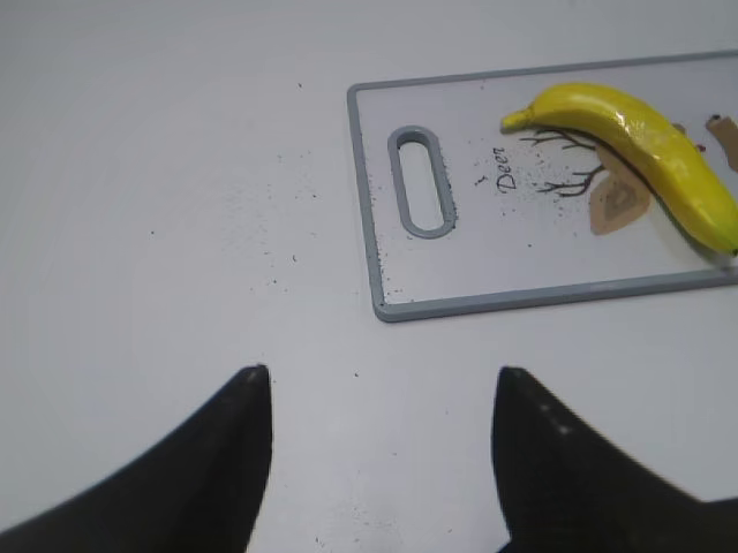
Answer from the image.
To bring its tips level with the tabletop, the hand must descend 22cm.
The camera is 33cm above the tabletop.
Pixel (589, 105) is 3cm above the tabletop.
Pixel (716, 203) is 4cm above the tabletop.
